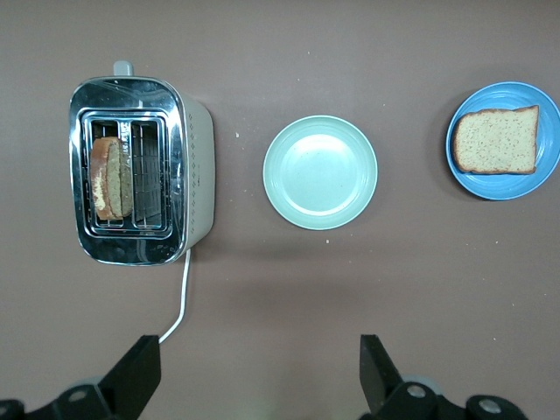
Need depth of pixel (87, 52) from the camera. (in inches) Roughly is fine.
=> 23
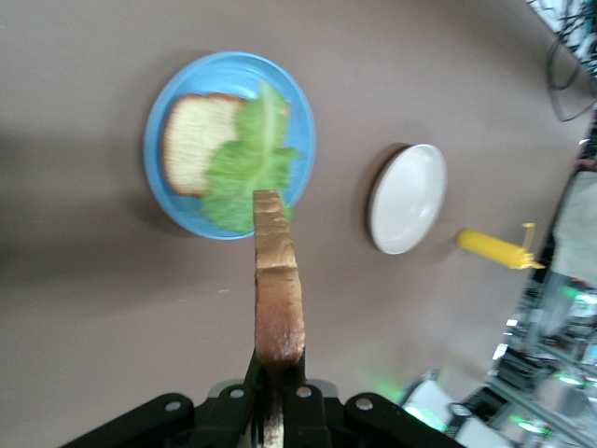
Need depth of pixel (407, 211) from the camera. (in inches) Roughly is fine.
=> 26
